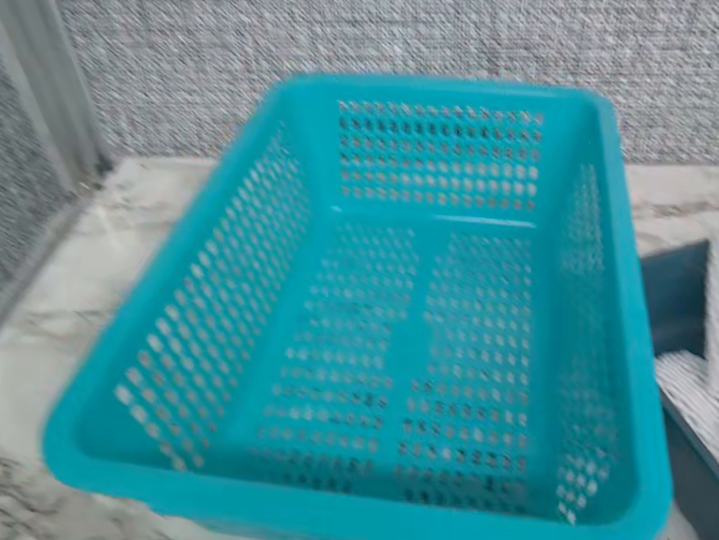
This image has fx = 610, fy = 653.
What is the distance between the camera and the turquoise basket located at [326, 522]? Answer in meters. 0.226
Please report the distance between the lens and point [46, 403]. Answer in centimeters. 41.4
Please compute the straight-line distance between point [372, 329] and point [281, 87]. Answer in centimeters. 19.2
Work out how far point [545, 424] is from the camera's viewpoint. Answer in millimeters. 358
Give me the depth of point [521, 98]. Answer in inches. 17.9
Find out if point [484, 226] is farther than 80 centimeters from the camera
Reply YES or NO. NO
